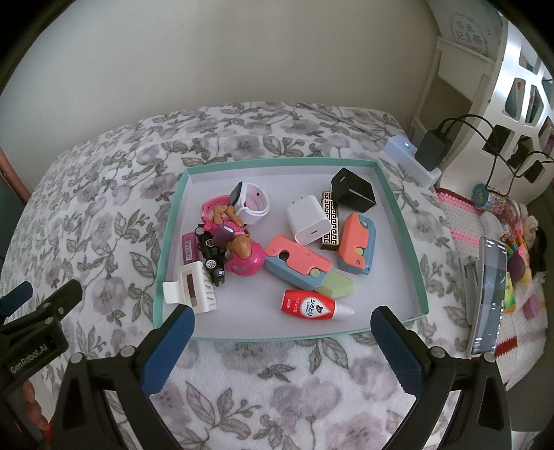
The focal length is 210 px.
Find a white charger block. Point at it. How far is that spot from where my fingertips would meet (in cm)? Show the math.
Where the fingertips would meet: pixel (282, 302), depth: about 12.9 cm
White charger block: pixel (308, 222), depth: about 22.4 cm
Ahead = object depth - fingertip depth = 22.4 - 12.9 = 9.5 cm
Right of the fingertips: about 2.8 cm
Down from the fingertips: about -5.9 cm
Total distance = sqrt(ahead^2 + right^2 + down^2) = sqrt(9.5^2 + 2.8^2 + (-5.9)^2) = 11.5 cm
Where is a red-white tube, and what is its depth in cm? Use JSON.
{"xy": [310, 305], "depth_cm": 19.8}
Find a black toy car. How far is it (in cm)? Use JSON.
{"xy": [214, 257], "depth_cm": 21.3}
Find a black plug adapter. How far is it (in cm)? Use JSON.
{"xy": [435, 144], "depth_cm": 24.5}
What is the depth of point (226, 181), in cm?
30.3
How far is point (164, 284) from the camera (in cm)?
19.4
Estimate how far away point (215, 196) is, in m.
0.290
